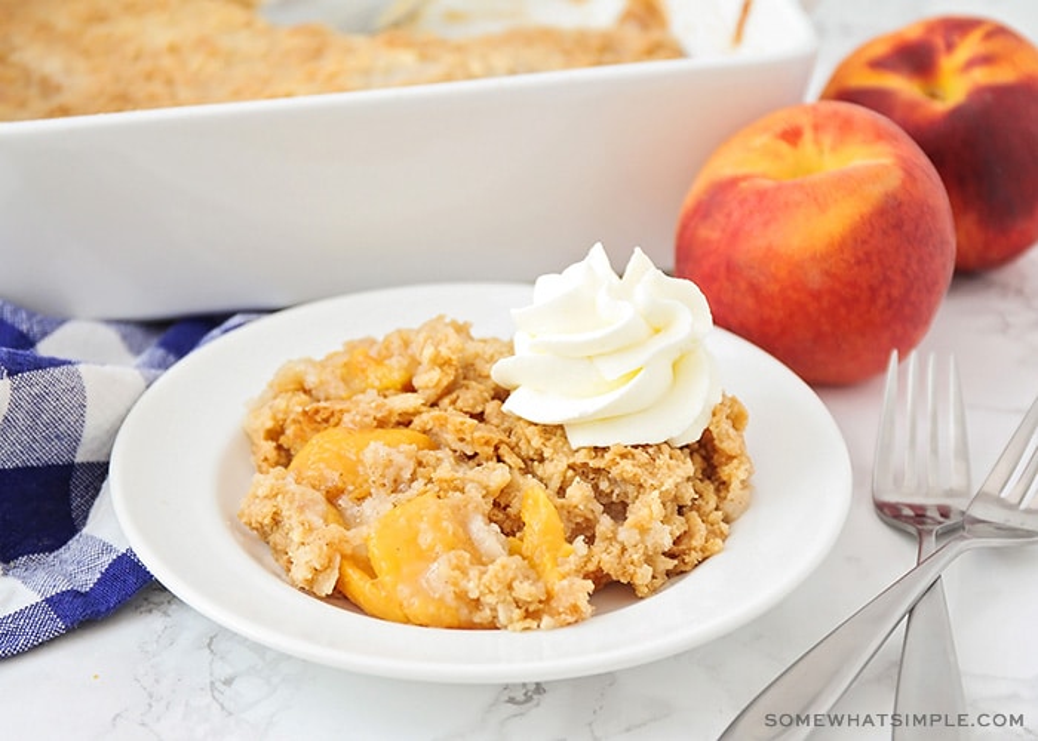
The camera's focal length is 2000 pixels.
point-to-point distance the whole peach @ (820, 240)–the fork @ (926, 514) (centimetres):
8.8
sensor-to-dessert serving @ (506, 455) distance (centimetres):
51.5
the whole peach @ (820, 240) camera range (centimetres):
57.6
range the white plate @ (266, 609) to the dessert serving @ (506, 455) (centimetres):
7.9
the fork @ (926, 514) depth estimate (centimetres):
53.7
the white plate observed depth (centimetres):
47.2
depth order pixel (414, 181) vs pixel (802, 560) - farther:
pixel (414, 181)
